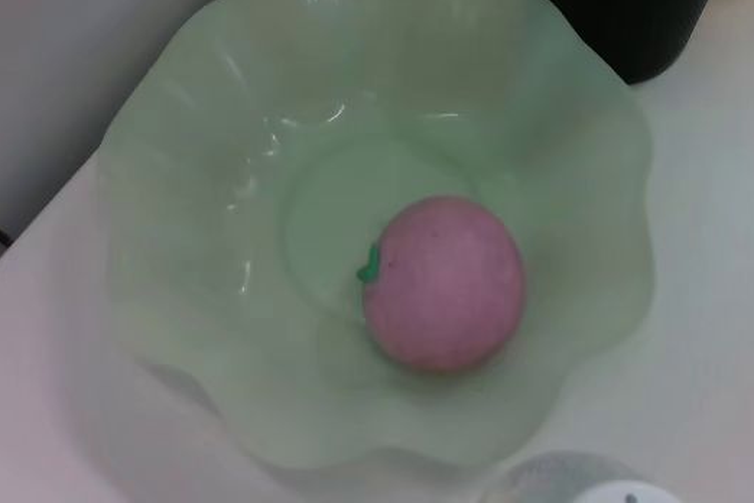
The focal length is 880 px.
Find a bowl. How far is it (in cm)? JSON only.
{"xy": [237, 171], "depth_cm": 39.7}
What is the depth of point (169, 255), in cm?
36.0
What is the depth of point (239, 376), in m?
0.343
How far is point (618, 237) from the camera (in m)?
0.336
